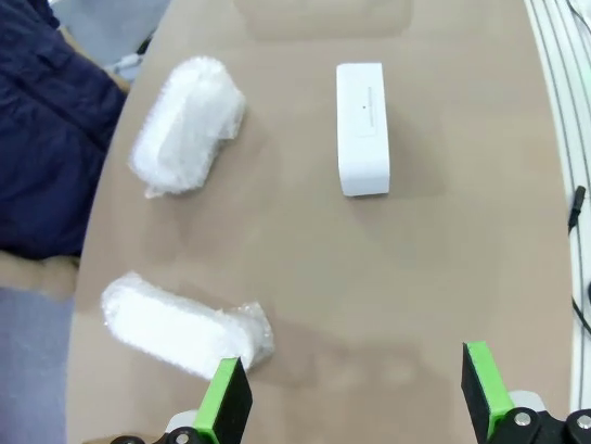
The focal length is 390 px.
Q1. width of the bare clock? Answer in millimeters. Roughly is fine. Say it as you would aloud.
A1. forty-seven millimetres

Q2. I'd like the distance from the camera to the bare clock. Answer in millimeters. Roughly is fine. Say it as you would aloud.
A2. three hundred sixty millimetres

